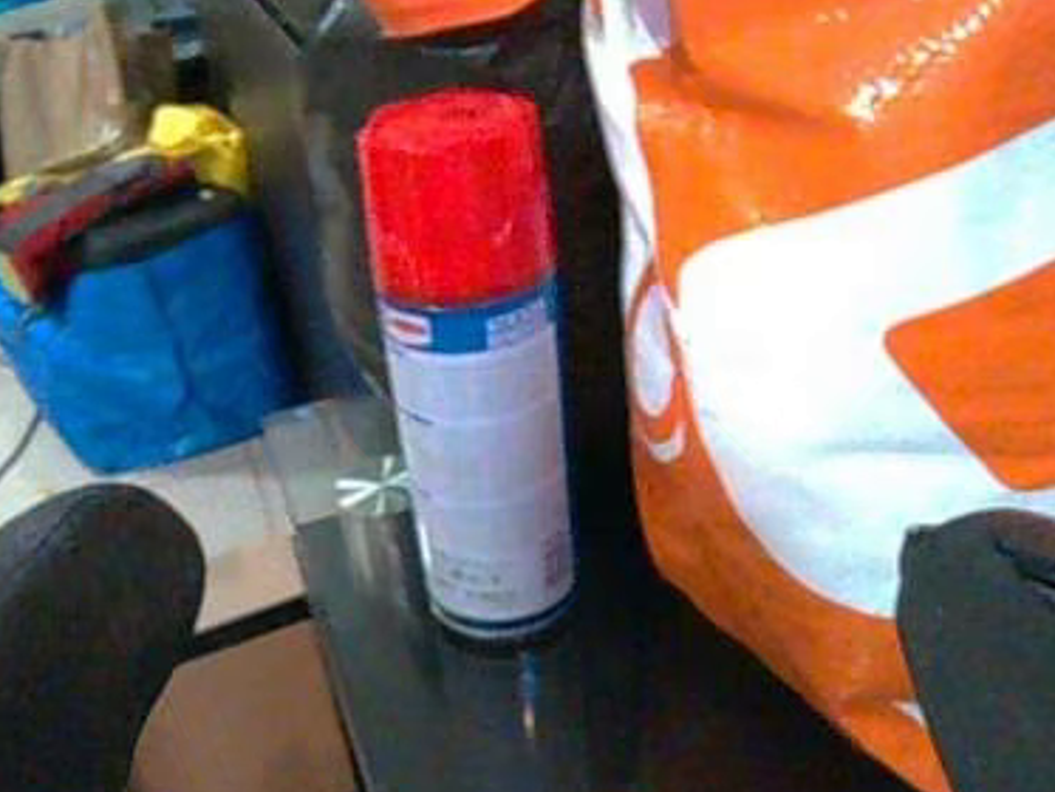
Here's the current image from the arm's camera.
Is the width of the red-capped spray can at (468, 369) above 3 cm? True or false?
true
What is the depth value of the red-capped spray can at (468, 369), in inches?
about 14.7 in
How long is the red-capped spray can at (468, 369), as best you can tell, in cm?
about 19.7 cm
